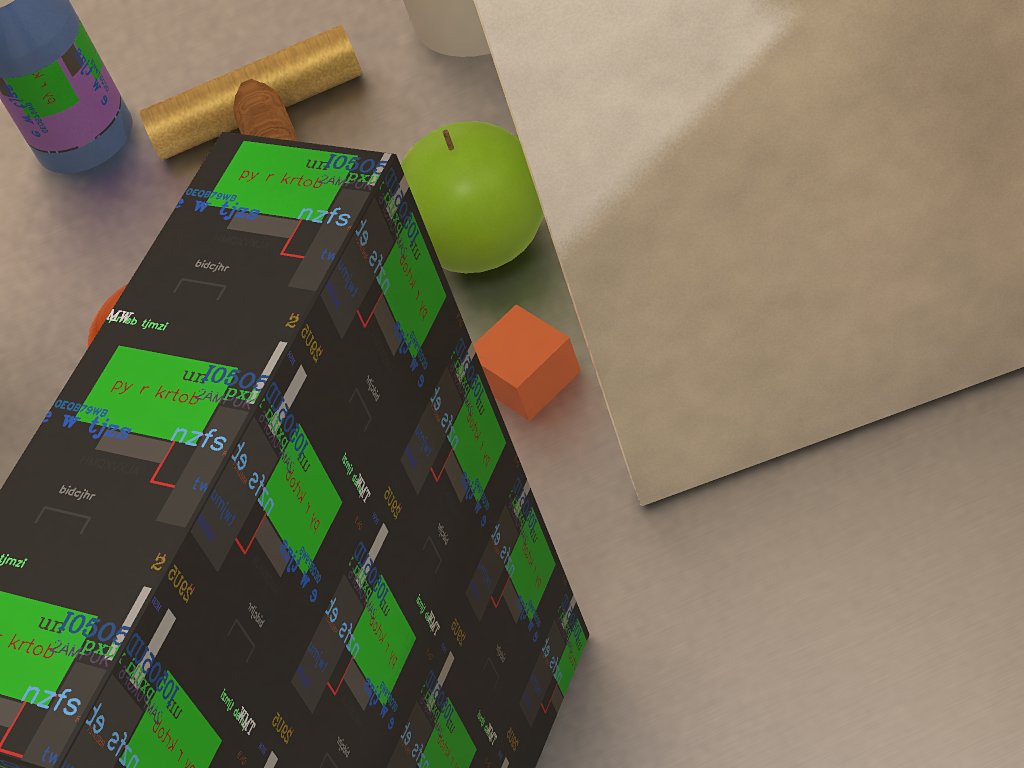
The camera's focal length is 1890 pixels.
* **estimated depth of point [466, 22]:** 0.932 meters
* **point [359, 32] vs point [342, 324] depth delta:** 0.469 meters
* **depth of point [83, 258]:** 0.927 meters
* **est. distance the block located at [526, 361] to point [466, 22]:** 0.223 meters
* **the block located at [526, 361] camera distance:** 0.789 meters
